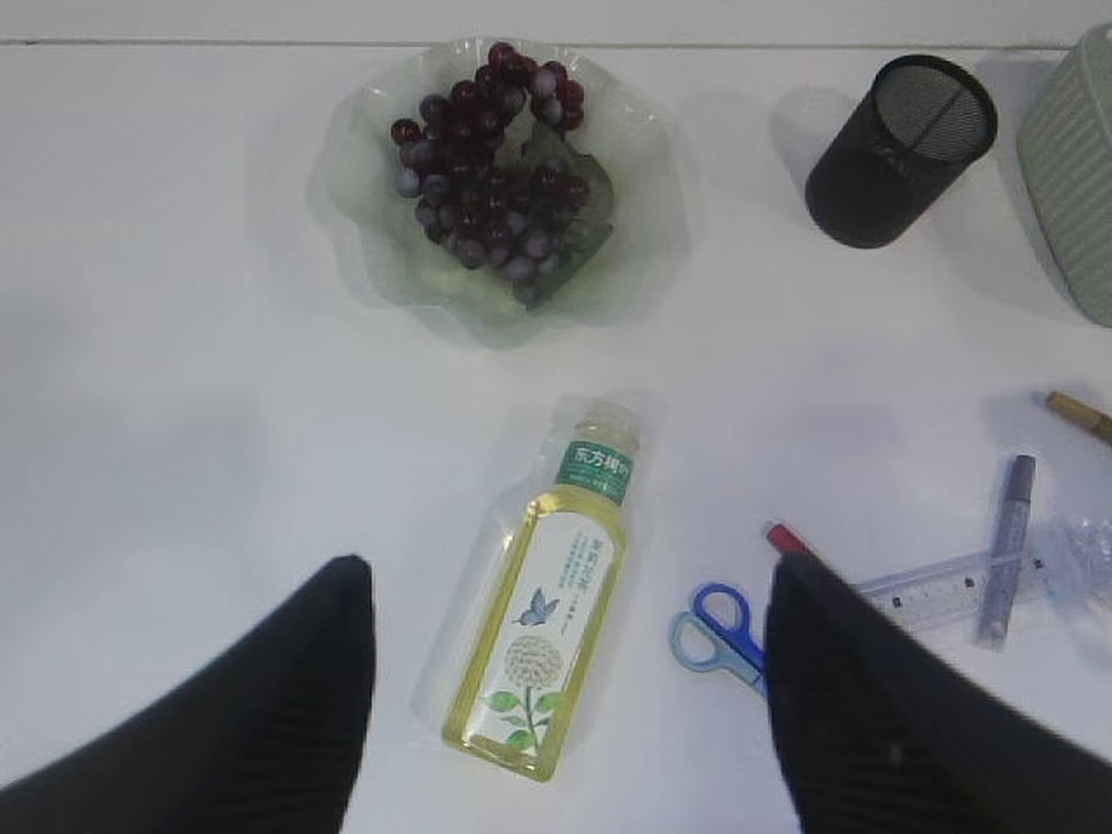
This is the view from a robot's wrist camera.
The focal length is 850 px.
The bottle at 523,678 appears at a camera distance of 42.2 centimeters.
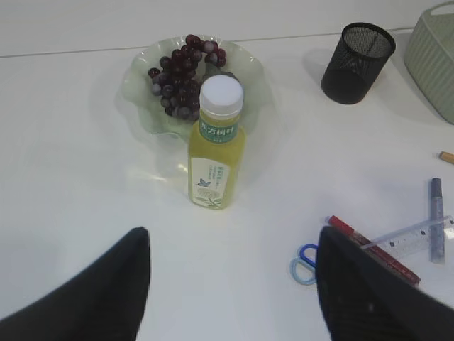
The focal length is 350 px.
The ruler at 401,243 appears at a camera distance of 46.2 centimeters.
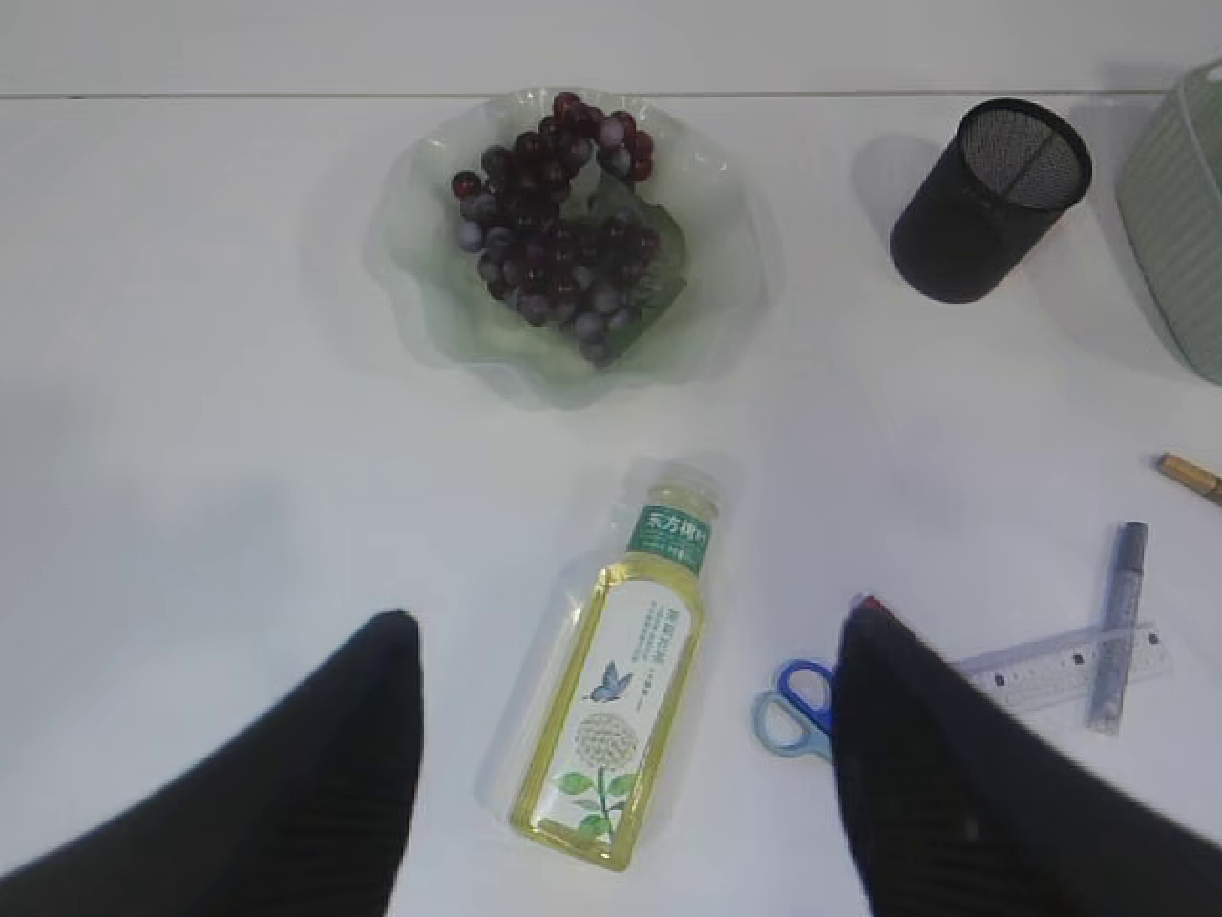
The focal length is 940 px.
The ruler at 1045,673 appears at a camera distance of 52.4 centimeters.
